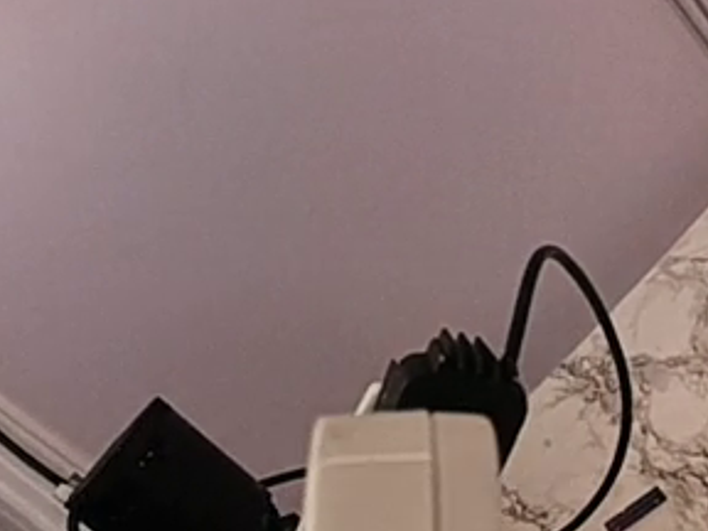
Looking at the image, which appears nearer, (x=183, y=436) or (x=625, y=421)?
(x=183, y=436)

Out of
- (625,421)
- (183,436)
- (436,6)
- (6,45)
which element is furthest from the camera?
(436,6)

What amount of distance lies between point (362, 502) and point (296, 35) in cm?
75.2

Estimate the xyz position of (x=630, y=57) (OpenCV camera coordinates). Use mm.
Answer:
(291, -218, 842)

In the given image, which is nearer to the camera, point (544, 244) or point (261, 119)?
point (261, 119)

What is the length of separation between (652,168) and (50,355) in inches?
24.91

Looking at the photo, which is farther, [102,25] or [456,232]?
[456,232]

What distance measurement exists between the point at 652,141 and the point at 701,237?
0.152 metres

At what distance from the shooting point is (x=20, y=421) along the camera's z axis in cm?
39.1

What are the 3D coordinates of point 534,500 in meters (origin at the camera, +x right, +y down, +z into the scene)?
(0.136, 0.177, 0.613)

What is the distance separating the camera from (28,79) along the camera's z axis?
73.0cm

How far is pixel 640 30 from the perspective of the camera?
843 millimetres

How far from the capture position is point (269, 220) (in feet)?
2.562

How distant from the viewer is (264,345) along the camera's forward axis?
2.583 feet

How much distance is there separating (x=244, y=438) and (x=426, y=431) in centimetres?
74.7

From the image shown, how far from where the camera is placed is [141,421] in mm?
295

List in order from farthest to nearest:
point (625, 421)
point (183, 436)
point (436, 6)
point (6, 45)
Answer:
point (436, 6), point (6, 45), point (625, 421), point (183, 436)

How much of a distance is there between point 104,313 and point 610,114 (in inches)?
21.27

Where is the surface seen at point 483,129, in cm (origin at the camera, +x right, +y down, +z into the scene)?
(12.6, -13.3, 81.5)

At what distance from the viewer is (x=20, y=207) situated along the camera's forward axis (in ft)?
2.416

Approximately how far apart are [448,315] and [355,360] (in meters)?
0.101

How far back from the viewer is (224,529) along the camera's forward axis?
0.969 feet

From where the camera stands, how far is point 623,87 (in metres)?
0.842
